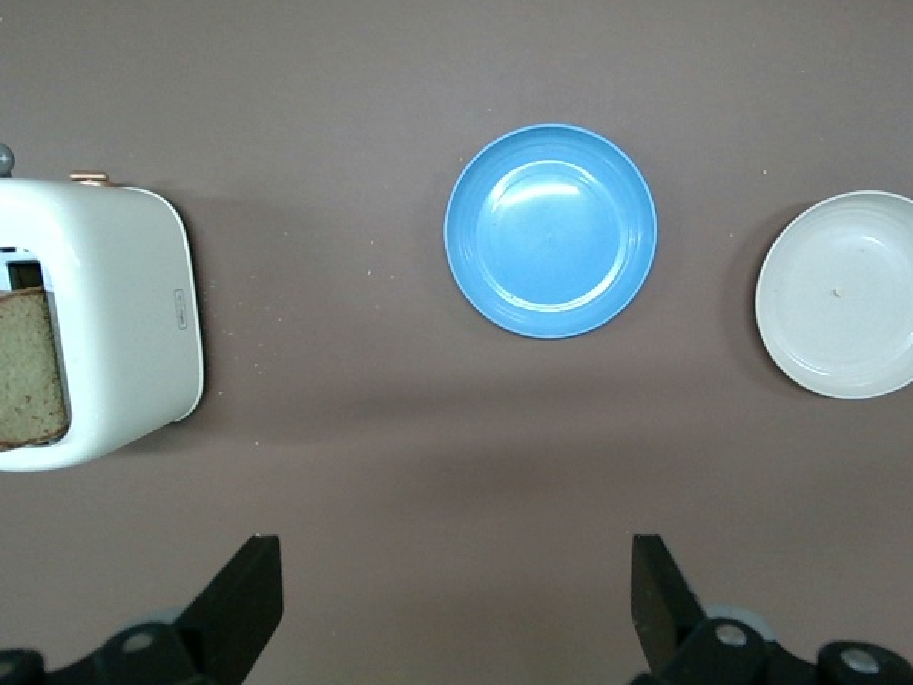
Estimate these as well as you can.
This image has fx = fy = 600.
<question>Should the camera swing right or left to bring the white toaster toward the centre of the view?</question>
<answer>left</answer>
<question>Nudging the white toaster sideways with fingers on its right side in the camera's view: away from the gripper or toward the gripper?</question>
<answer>away from the gripper</answer>
